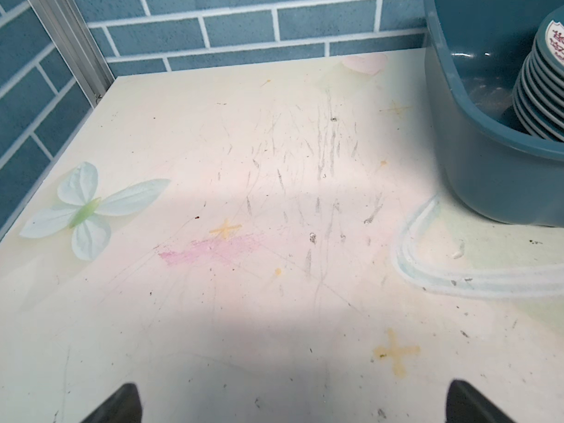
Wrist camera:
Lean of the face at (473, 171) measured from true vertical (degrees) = 10
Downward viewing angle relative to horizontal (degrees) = 48
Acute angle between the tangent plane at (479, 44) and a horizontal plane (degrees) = 71
